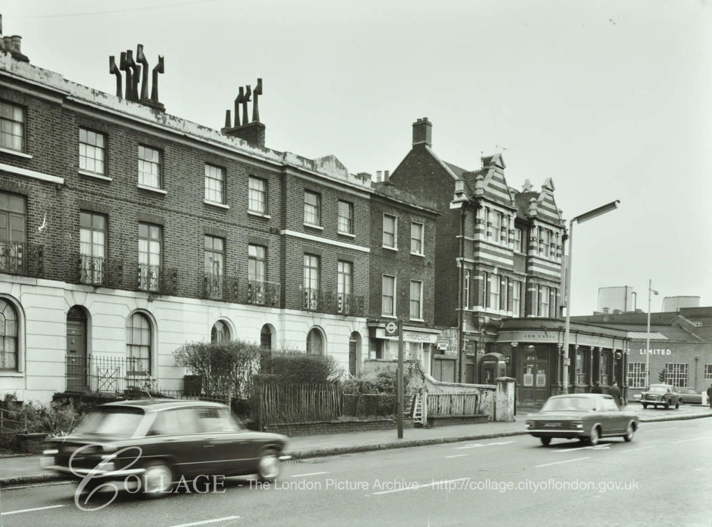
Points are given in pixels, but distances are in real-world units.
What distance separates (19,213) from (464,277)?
2591 centimetres

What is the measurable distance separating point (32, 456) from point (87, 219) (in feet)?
29.8

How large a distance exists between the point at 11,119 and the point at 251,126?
11.0 metres

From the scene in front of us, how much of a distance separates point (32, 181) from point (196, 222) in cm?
668

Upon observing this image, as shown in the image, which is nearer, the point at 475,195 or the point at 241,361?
the point at 241,361

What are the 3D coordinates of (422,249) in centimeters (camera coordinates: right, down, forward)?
(336, -72, 3847)

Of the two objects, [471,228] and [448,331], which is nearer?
[448,331]

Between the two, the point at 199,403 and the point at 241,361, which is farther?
the point at 241,361

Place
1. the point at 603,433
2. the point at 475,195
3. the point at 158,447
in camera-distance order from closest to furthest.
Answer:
the point at 158,447 → the point at 603,433 → the point at 475,195

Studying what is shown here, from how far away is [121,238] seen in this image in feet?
79.7

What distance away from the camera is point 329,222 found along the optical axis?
32594 millimetres

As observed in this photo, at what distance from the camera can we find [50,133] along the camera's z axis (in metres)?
21.9

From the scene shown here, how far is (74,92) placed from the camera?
2283 cm

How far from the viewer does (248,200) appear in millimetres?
29219

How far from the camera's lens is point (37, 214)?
21.3 metres

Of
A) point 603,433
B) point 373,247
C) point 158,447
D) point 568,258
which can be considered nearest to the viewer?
point 158,447

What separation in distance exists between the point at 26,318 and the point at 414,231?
21.4m

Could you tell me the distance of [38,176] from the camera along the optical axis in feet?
70.1

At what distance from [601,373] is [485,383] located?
1249 centimetres

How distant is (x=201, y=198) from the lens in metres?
27.2

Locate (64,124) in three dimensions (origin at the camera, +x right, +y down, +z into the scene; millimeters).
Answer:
(-8662, -4120, 22562)

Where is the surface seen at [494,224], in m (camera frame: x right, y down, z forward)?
(8.10, -2.29, 44.38)

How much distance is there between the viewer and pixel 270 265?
98.2ft
